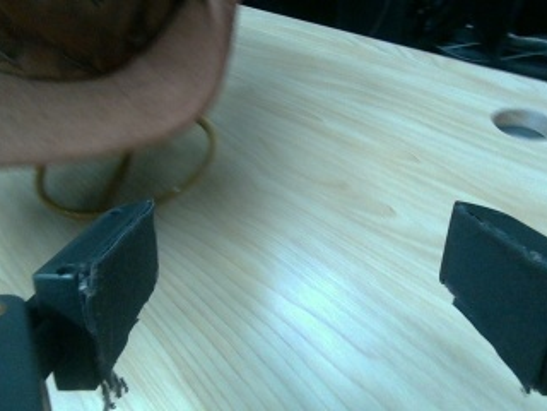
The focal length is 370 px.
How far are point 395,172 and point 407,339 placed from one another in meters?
0.139

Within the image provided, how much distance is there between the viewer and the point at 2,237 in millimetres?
269

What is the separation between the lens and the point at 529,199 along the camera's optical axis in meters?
0.263

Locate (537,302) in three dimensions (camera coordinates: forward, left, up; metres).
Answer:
(0.068, -0.048, -0.018)

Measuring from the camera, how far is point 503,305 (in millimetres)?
77

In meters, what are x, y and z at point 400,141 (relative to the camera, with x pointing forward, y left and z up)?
(0.322, -0.109, 0.055)

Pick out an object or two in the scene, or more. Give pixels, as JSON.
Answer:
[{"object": "hat", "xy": [62, 77]}]

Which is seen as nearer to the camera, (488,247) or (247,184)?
(488,247)

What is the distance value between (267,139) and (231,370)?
209mm

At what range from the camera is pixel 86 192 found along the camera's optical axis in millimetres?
301

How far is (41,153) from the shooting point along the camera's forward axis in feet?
0.558

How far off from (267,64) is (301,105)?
113 mm

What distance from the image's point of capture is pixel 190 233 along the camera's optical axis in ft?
0.859

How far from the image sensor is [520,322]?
0.239 feet

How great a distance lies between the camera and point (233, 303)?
0.718ft

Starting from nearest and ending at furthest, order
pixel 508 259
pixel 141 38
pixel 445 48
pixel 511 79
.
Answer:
pixel 508 259
pixel 141 38
pixel 511 79
pixel 445 48

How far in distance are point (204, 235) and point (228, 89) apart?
8.55 inches

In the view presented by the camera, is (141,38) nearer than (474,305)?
No
